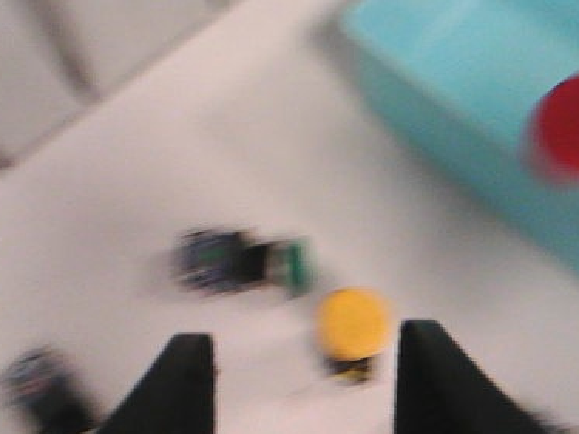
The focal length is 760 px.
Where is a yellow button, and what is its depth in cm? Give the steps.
Pixel: (351, 317)
Edge pixels: (354, 288), (354, 360)
Size in pixels = 360 - 288 = 72 px
True size: about 3.7 cm
Depth = focal length * true size / size in pixels = 760 * 3.7 / 72 = 39.1 cm
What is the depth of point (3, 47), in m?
0.426
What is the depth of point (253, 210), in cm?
51.1
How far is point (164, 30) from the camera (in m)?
0.553
